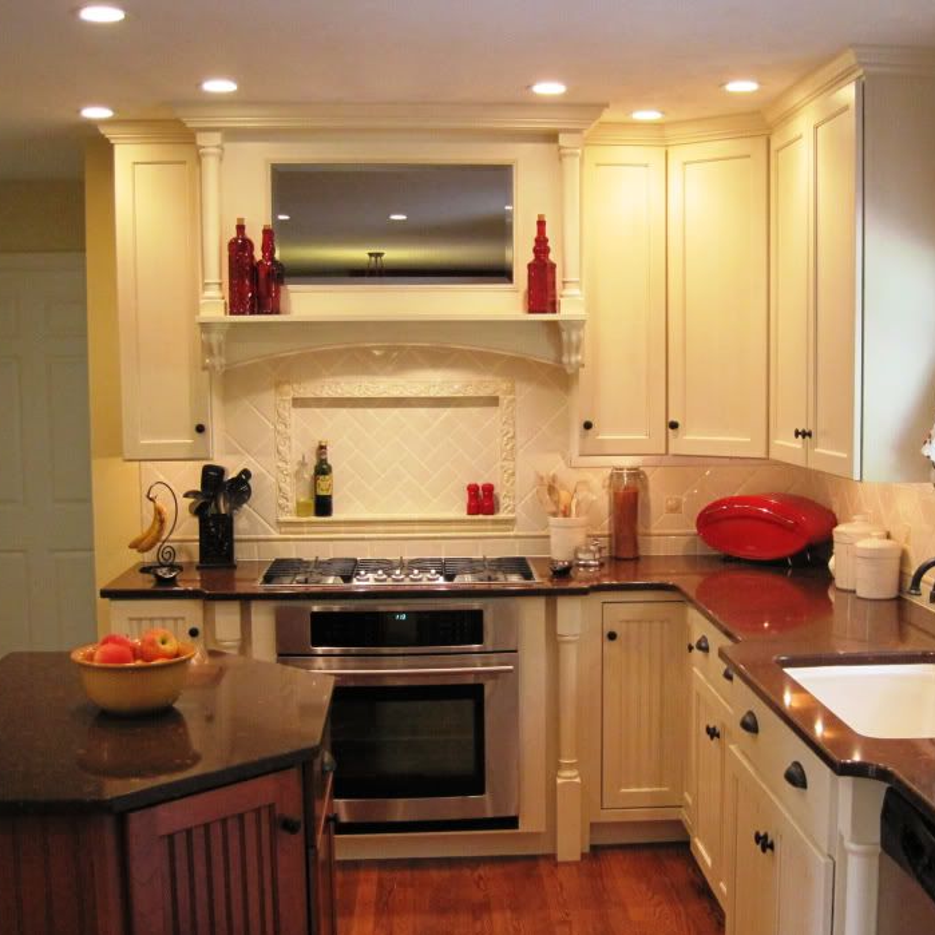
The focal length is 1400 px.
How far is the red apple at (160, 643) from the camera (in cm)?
285.2
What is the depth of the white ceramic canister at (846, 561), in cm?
429.3
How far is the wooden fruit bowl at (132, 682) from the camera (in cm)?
281.8
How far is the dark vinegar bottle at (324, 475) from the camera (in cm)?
491.8
